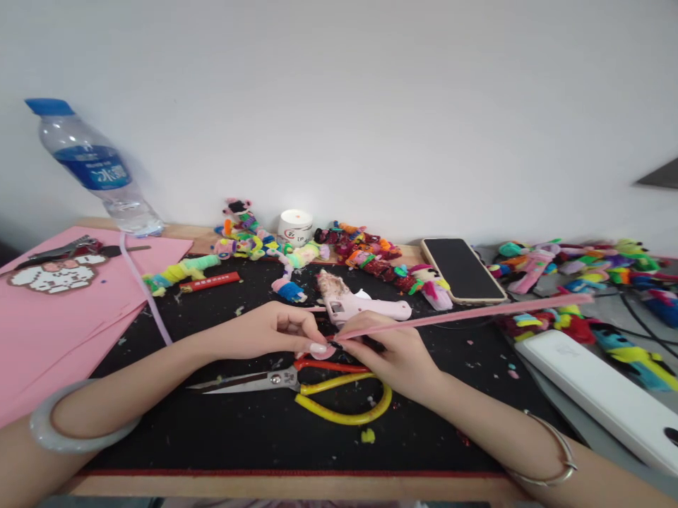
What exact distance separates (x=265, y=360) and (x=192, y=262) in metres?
0.192

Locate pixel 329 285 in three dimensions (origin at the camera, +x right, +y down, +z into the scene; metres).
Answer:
(-0.015, 0.058, 0.308)

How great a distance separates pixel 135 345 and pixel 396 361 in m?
0.279

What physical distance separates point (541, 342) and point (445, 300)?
0.121 metres

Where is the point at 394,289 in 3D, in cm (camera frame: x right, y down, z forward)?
(8.5, 7.3, 36.3)

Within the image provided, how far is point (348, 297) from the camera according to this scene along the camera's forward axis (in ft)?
0.982

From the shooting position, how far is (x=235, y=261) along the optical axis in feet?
1.103

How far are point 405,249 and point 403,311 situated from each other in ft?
0.624

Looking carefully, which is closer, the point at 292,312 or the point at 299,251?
the point at 292,312

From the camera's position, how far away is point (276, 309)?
225mm

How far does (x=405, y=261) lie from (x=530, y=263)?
7.23 inches

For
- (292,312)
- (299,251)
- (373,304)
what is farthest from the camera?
(299,251)

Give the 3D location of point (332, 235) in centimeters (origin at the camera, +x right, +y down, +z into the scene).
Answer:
(-1.1, -3.9, 34.9)

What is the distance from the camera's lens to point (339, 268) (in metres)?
0.373

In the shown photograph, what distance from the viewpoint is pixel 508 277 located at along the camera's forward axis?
1.405 ft

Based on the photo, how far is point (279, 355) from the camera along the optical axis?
0.813 feet

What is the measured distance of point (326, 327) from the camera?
0.292 meters

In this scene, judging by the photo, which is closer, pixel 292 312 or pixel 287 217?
pixel 292 312

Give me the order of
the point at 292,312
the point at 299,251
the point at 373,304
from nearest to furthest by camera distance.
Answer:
1. the point at 292,312
2. the point at 373,304
3. the point at 299,251

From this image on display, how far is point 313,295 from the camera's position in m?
0.321

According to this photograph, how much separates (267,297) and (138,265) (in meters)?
0.203

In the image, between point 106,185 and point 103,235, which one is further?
point 103,235

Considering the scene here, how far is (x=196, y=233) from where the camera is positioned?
37.2 cm
